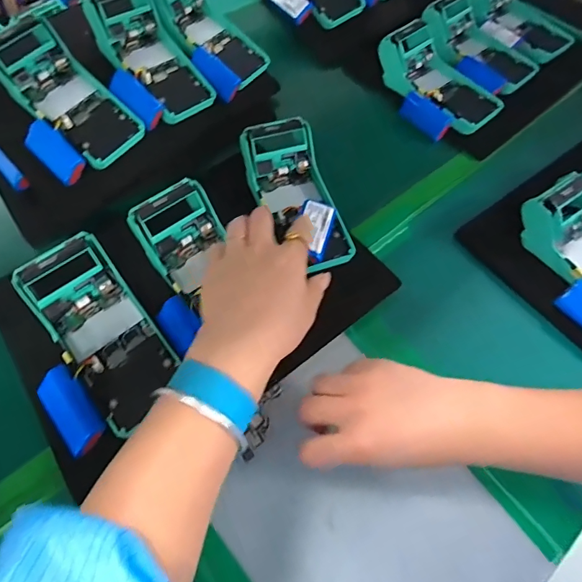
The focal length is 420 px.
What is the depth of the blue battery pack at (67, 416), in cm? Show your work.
Endpoints: (48, 371), (93, 446)
True span ~ 7.2 cm
Span in the image = sqrt((93 - 48)**2 + (446 - 371)**2) = 87 px
Depth = focal length * true span / span in the image = 420 * 7.2 / 87 = 34.8 cm
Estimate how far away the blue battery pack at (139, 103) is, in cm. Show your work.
Endpoints: (113, 74), (159, 121)
True span ~ 7.6 cm
Span in the image = sqrt((159 - 113)**2 + (121 - 74)**2) = 66 px
Depth = focal length * true span / span in the image = 420 * 7.6 / 66 = 48.4 cm
